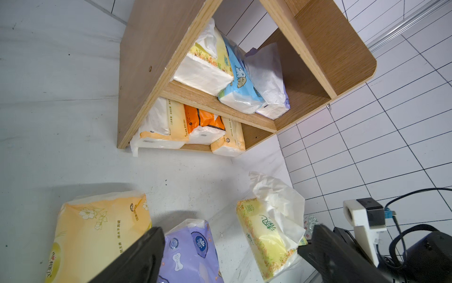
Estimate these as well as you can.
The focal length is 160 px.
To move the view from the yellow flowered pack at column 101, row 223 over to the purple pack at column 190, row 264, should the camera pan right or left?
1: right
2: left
1
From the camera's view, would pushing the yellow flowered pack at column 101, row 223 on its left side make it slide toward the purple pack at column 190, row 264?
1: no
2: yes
2
